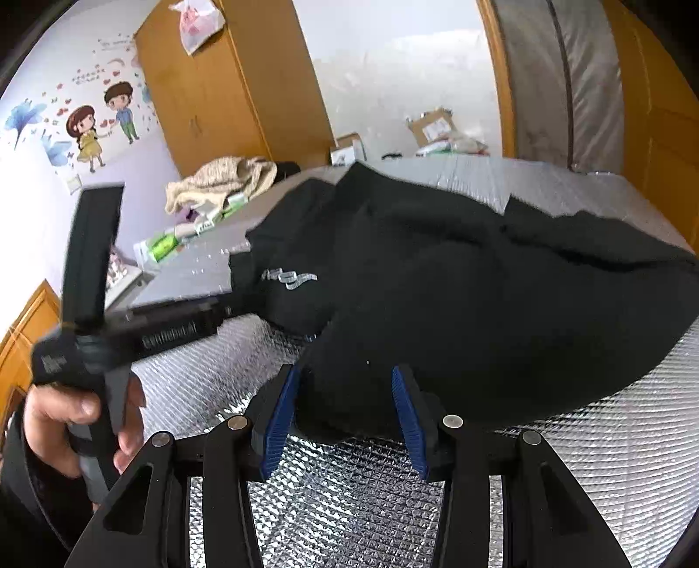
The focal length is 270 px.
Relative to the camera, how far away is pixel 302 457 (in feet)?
0.498

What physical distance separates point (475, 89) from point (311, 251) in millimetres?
1305

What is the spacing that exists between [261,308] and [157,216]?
5.382 feet

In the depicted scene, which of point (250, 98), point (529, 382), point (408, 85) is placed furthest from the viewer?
point (408, 85)

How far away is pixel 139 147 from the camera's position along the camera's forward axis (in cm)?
105.4

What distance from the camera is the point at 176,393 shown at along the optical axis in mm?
208

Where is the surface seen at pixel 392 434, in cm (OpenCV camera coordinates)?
(2.3, 7.1, 12.9)

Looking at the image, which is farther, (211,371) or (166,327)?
(211,371)

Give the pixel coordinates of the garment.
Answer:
(480, 284)

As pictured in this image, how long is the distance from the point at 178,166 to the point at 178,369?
5.619ft

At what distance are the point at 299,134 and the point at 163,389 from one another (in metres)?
1.331

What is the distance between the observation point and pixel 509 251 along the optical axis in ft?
0.585

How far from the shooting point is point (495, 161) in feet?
1.437

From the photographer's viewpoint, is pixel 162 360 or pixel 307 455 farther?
pixel 162 360

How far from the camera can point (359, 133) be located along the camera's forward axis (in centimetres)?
133.8

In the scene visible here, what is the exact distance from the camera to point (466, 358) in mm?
135

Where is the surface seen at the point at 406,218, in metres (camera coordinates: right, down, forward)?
(0.049, -0.070, 0.219)

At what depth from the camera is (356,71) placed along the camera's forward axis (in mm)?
1057
